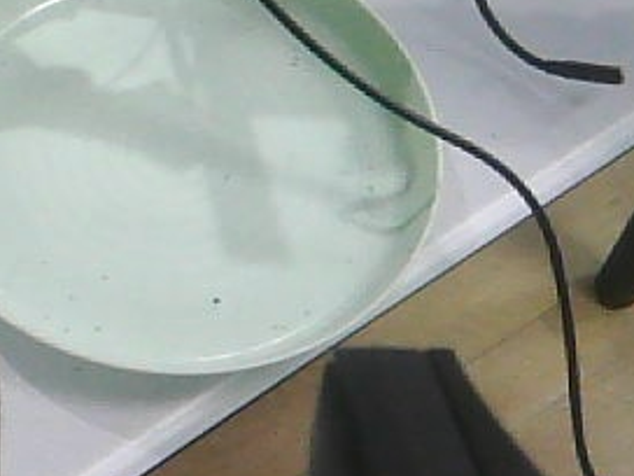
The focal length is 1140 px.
Seen from the camera, the surface at (68, 134) lies at a depth of 39.7 centimeters.
Relative to the camera, the surface at (245, 24) sits at a depth of 43.7 centimeters.
Straight-line distance, the surface at (245, 24) to the surface at (120, 260): 11.6 centimeters.
From the viewpoint of this photo, the surface at (217, 176) is 40.1 centimeters away.
The surface at (411, 152) appears at a camera distance of 41.2 centimeters.
The camera sees the surface at (285, 8) at a depth of 44.1 centimeters.
The Euclidean distance from the surface at (411, 152) to the surface at (285, 8) measures 8.0 centimeters.
